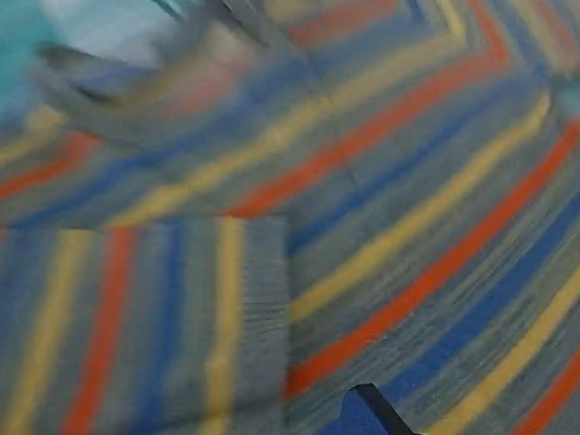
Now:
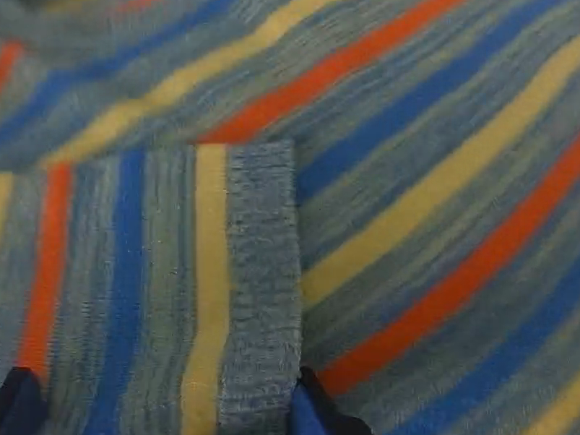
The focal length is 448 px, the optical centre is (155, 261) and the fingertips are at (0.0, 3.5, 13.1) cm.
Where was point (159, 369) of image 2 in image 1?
[191, 363]
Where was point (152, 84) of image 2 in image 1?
[189, 172]
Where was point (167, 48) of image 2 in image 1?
[200, 146]
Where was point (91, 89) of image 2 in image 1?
[143, 173]
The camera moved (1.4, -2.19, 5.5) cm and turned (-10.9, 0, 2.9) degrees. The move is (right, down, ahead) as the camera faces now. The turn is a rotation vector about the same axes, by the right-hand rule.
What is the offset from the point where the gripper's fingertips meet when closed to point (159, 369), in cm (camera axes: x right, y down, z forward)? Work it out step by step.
In image 1: (191, 363)
Lens distortion: small
Without the rotation = (191, 363) rotated by (10.9, 0, -2.9) degrees = (193, 274)
Disparity in y = 274 - 369 = -95 px
Pixels from centre = 274 - 261 = 13 px
Depth = (focal length × move down - pixels from centre × move ahead) / disparity = (448 × (-2.19) - 13 × 5.5) / (-95) = (-981.12 - 71.5) / (-95) = -1052.62 / (-95) = 11.1 cm
Right of the camera = (x - centre x) × depth / focal length = (159 - 155) × 11.1 / 448 = 0.1 cm
Down from the camera = (y - centre y) × depth / focal length = (369 - 261) × 11.1 / 448 = 2.7 cm
Offset = (right, down, depth) - fingertips = (0.1, 2.7, 11.1) - (0.0, 3.5, 13.1) = (0.1, -0.8, -2.0) cm
Between the fingers? maybe
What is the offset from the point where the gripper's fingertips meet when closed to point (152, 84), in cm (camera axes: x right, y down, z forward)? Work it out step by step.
In image 1: (189, 172)
Lens distortion: small
Without the rotation = (189, 172) rotated by (10.9, 0, -2.9) degrees = (184, 77)
Disparity in x = 184 - 152 = 32 px
Pixels from centre = 184 - 155 = 29 px
Depth = (focal length × move right - pixels from centre × move ahead) / disparity = (448 × 1.4 - 29 × 5.5) / 32 = (627.2 - 159.5) / 32 = 467.7 / 32 = 14.6 cm
Right of the camera ≈ -0.1 cm
Down from the camera ≈ -6.1 cm
Offset = (right, down, depth) - fingertips = (-0.1, -6.1, 14.6) - (0.0, 3.5, 13.1) = (-0.1, -9.6, 1.5) cm
Between the fingers? no
